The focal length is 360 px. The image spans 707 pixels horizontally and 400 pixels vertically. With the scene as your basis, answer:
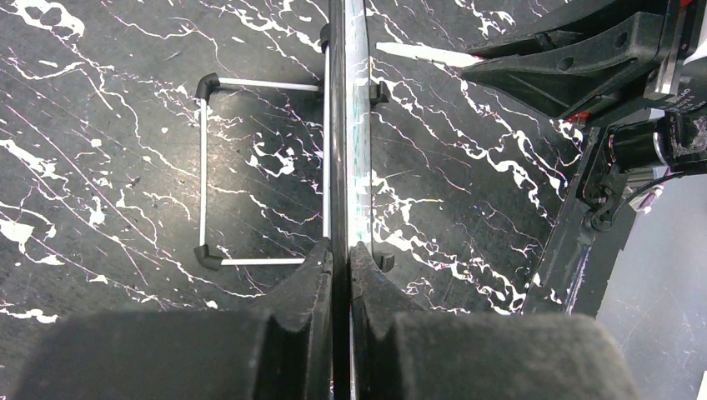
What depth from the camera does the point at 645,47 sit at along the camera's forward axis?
17.3 centimetres

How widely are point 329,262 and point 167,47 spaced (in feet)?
0.890

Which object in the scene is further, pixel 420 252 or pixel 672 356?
pixel 672 356

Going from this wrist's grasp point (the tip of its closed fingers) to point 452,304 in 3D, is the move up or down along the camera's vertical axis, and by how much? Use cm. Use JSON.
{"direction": "down", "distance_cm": 9.0}

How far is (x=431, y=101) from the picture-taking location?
0.387 metres

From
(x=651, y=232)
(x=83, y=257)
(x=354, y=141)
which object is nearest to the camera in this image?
(x=354, y=141)

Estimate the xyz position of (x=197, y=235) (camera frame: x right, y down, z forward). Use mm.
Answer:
(-122, 26, 292)

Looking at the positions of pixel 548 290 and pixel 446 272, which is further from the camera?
pixel 548 290

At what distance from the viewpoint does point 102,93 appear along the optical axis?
0.273 metres

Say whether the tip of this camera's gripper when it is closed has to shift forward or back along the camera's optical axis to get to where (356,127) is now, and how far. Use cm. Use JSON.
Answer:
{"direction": "back", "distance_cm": 2.6}

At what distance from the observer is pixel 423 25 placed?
389 millimetres

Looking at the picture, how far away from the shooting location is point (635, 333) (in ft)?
1.619

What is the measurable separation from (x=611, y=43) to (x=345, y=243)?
18.3 cm

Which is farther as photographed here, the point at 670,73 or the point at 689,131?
the point at 689,131

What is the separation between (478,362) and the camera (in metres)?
0.031

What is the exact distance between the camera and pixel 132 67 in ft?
0.923

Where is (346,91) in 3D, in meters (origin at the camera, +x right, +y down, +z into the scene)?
(0.000, -0.037, 0.120)

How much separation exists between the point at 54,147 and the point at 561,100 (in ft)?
1.189

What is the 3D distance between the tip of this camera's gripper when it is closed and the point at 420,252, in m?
0.237

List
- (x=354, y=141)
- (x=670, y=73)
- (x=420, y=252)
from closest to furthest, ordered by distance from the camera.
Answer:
(x=354, y=141)
(x=670, y=73)
(x=420, y=252)

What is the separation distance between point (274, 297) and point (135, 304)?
0.243 metres

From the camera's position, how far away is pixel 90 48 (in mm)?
272

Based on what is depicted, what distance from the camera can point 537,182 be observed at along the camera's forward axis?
0.439 meters

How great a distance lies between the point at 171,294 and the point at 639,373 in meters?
0.606

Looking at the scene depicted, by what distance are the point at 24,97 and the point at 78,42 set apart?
5.6 centimetres

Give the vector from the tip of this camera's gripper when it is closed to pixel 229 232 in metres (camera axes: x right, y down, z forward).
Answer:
(-0.096, 0.007, 0.152)

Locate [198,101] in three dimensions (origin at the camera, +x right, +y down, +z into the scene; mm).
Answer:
(-123, -85, 299)
